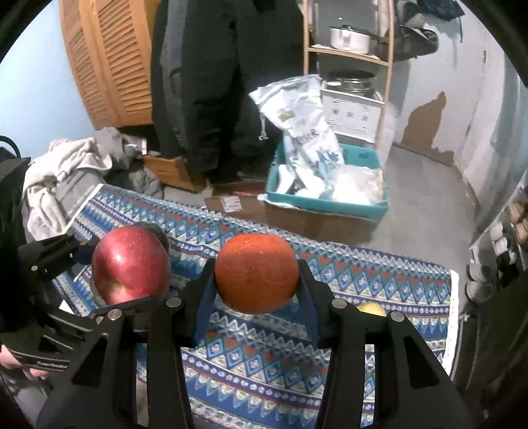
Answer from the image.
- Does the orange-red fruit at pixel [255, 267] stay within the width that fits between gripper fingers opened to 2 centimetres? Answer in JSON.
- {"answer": false}
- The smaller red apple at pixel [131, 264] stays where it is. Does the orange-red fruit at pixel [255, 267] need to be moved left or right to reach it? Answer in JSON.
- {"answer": "left"}
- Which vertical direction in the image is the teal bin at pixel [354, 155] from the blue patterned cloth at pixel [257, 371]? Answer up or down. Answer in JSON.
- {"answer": "up"}
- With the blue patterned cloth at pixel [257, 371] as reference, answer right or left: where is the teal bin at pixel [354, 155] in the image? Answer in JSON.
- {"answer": "right"}
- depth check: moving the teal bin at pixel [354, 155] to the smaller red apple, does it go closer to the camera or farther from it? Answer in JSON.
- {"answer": "closer"}
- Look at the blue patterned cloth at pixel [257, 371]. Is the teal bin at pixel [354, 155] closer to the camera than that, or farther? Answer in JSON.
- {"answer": "farther"}
